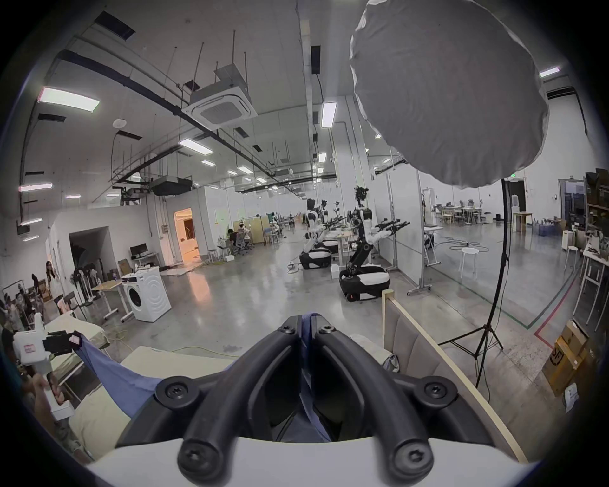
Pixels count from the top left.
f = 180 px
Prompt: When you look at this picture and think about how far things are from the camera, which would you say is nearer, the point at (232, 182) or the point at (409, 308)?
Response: Comparing the point at (232, 182) and the point at (409, 308), the smaller distance from the camera belongs to the point at (409, 308).

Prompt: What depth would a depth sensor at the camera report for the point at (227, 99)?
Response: The depth of the point at (227, 99) is 203 cm.

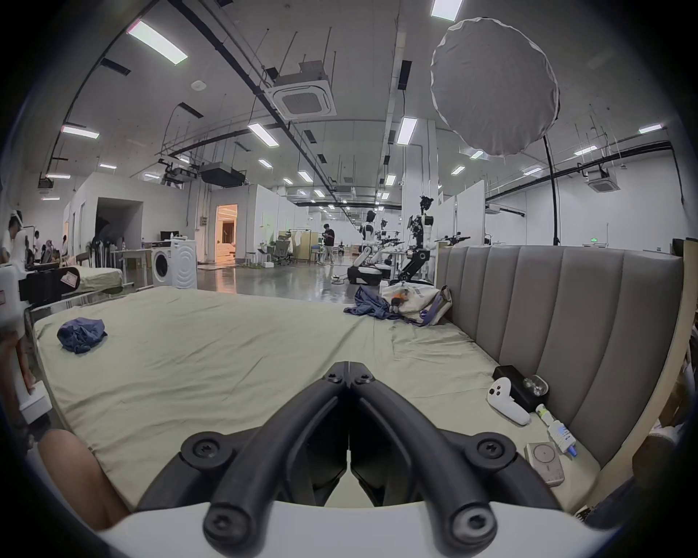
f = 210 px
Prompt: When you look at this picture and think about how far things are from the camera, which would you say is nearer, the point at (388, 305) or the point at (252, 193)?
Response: Comparing the point at (388, 305) and the point at (252, 193), the smaller distance from the camera belongs to the point at (388, 305).

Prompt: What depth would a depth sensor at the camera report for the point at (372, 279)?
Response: The depth of the point at (372, 279) is 423 cm.

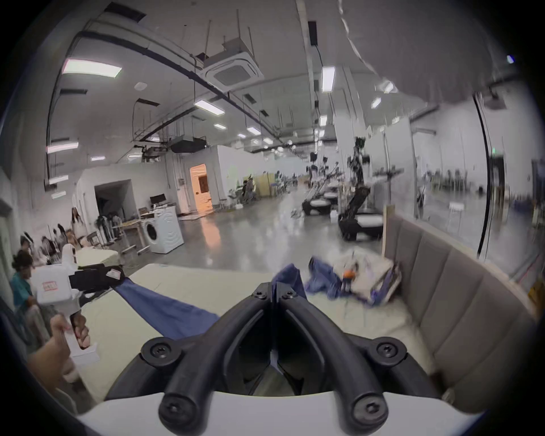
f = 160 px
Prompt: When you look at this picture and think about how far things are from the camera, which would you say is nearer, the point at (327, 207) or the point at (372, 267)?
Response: Comparing the point at (327, 207) and the point at (372, 267), the smaller distance from the camera belongs to the point at (372, 267).

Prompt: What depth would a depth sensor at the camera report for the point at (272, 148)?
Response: The depth of the point at (272, 148) is 695 cm.

